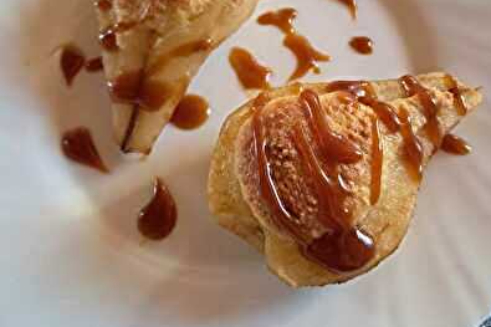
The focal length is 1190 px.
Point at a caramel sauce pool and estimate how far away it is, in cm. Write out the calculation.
Position in the image: (158, 213)
Edge pixels: (153, 239), (163, 182)
Span in the image = √((163 - 153)² + (239 - 182)²) = 58 px
Actual span ≈ 2.0 cm
Distance = focal length · actual span / span in the image = 1190 · 2.0 / 58 = 41.0 cm
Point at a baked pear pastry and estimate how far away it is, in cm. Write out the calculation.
Position in the image: (330, 169)
Edge pixels: (228, 229), (476, 90)
Span in the image = √((476 - 228)² + (229 - 90)²) = 284 px
Actual span ≈ 9.3 cm
Distance = focal length · actual span / span in the image = 1190 · 9.3 / 284 = 39.0 cm
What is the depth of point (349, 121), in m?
0.39
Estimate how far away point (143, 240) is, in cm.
41.3
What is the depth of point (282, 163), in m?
0.38
